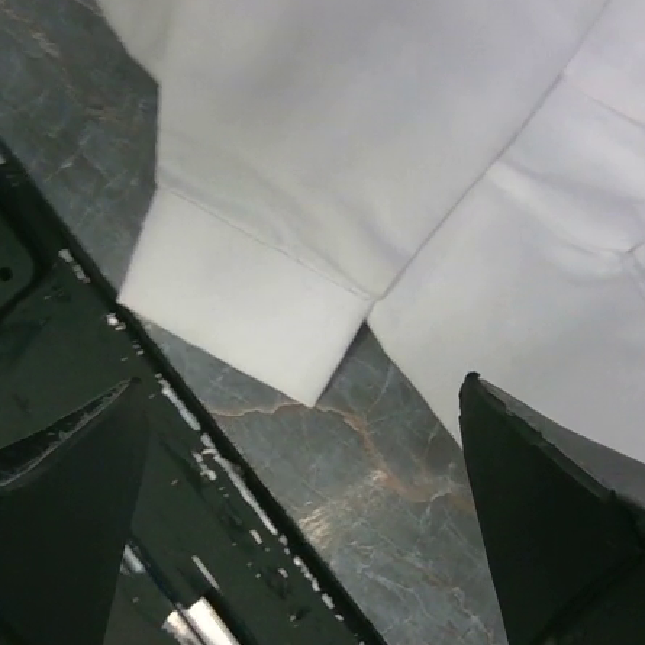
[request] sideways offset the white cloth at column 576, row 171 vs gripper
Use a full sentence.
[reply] The arm's lateral step to align the jaws with the white cloth at column 576, row 171 is 10.2 cm right.
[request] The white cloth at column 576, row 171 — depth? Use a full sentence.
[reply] From the lens, the white cloth at column 576, row 171 is about 23.7 cm away.
